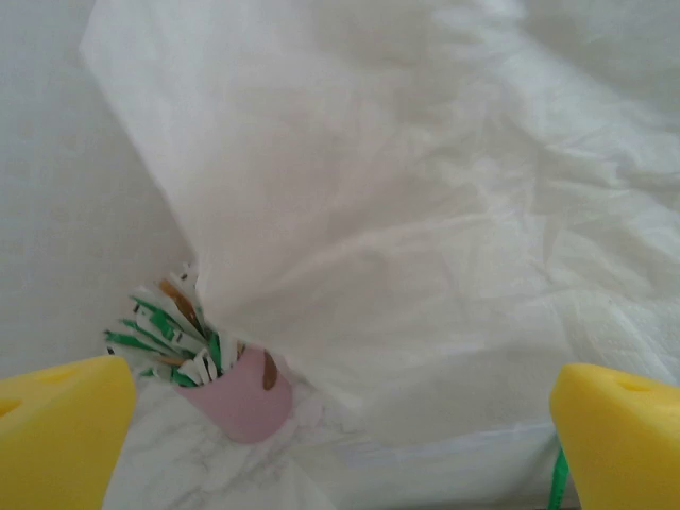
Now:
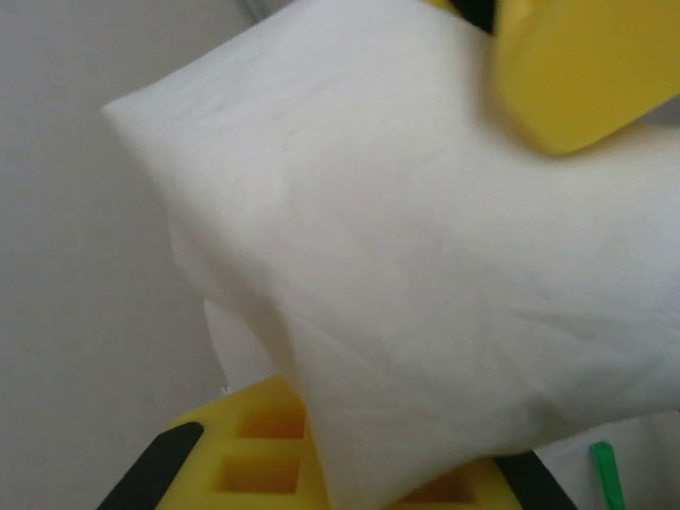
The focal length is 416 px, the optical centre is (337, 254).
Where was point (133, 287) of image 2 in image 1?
[97, 125]
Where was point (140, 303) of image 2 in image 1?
[103, 146]
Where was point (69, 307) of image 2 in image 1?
[16, 127]
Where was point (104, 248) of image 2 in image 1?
[70, 67]
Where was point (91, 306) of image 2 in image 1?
[44, 133]
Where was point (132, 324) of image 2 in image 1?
[89, 167]
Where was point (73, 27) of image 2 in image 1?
out of view
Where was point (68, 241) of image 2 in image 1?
[24, 44]
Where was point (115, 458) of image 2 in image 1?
[47, 302]
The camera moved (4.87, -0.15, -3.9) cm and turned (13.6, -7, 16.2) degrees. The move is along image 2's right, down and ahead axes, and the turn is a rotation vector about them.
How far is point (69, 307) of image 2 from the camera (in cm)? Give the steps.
In image 1: (16, 127)
Lens distortion: small
Without the rotation = (16, 127) rotated by (-13.6, 7, -16.2) degrees = (88, 312)
Disparity in x = 88 - 69 = 19 px
Pixels from centre = 88 - 337 = -249 px
Depth = (focal length * move right - pixels from centre * move ahead) / disparity = (416 * 4.87 - (-249) * (-3.9)) / 19 = (2025.92 - 971.1) / 19 = 1054.82 / 19 = 55.5 cm
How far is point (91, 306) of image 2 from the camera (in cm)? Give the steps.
In image 1: (44, 133)
Lens distortion: small
Without the rotation = (44, 133) rotated by (-13.6, 7, -16.2) degrees = (111, 310)
Disparity in x = 111 - 91 = 20 px
Pixels from centre = 111 - 337 = -226 px
Depth = (focal length * move right - pixels from centre * move ahead) / disparity = (416 * 4.87 - (-226) * (-3.9)) / 20 = (2025.92 - 881.4) / 20 = 1144.52 / 20 = 57.2 cm
